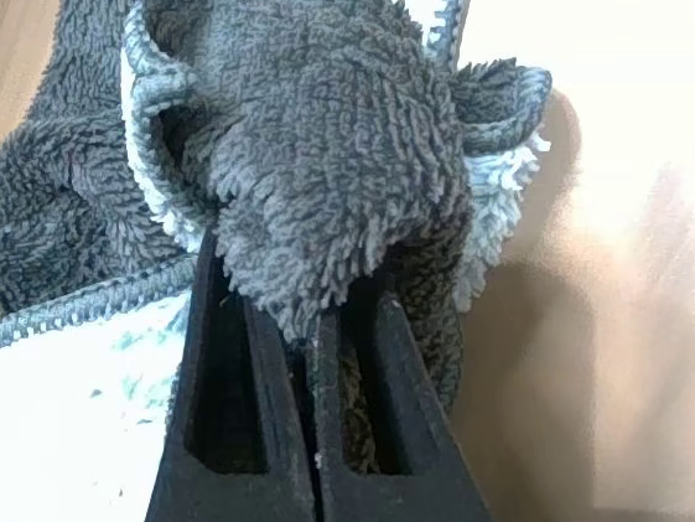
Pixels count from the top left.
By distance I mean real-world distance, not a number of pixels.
spatial distance pixel x=274, y=200 to pixel x=534, y=299 ... 5.4 cm
camera range to pixel x=57, y=93 ... 13.9 cm
pixel x=549, y=75 or pixel x=274, y=200 farther away ... pixel x=549, y=75
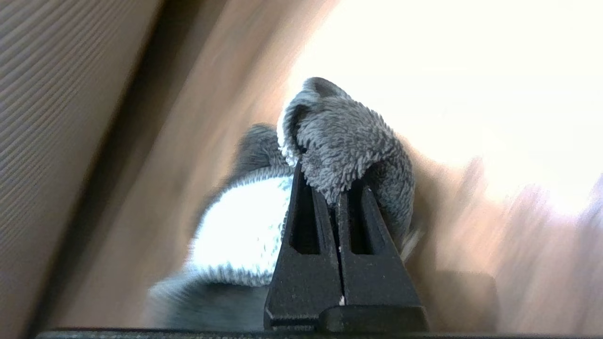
spatial distance pixel x=571, y=232 to pixel x=59, y=175 ... 26.7 cm
camera range to pixel x=132, y=262 ... 21.1 cm
pixel x=571, y=232 or pixel x=175, y=257 farther away ... pixel x=175, y=257
